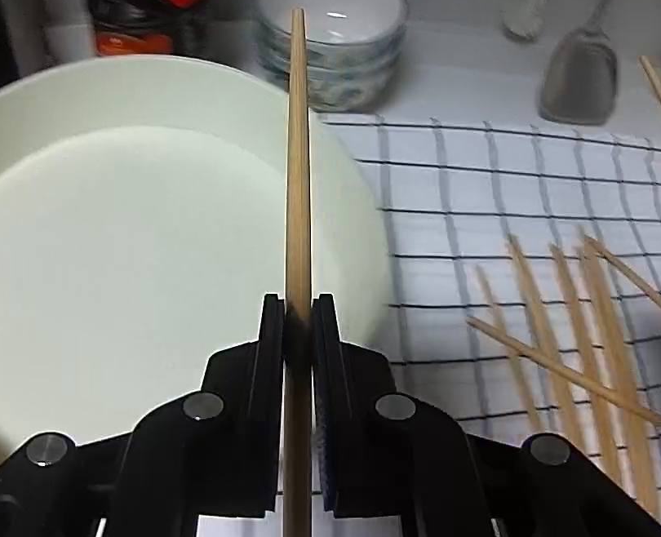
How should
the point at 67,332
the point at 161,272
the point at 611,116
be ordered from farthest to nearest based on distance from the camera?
the point at 611,116, the point at 161,272, the point at 67,332

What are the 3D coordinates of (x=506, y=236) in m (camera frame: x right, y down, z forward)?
(0.137, -0.022, 0.373)

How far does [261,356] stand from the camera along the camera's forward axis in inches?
3.86

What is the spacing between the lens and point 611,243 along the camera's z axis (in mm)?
387

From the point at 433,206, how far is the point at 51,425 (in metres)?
0.300

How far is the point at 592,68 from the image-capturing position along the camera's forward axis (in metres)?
0.406

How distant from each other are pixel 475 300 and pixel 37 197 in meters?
0.310

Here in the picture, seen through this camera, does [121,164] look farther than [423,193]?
No

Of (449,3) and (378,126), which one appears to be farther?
(449,3)

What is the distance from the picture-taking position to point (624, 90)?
534 millimetres

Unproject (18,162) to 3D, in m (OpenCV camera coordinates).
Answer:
(-0.226, -0.069, 0.306)

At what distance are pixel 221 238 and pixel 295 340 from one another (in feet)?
0.645

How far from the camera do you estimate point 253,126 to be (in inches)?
12.92

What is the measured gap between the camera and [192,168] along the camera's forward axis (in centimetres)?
33.3

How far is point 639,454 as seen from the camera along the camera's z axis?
0.286 metres

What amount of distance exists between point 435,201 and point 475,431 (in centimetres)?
17.6

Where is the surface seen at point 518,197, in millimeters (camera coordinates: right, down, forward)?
(157, -54, 393)

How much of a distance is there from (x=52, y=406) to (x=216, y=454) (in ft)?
0.687

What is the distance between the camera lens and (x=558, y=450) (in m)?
0.069

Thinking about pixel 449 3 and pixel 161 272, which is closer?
pixel 161 272

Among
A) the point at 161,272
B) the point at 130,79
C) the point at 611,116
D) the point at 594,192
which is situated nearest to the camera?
the point at 161,272

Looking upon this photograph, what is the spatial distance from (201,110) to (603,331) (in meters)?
0.338

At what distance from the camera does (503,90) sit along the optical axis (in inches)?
19.05
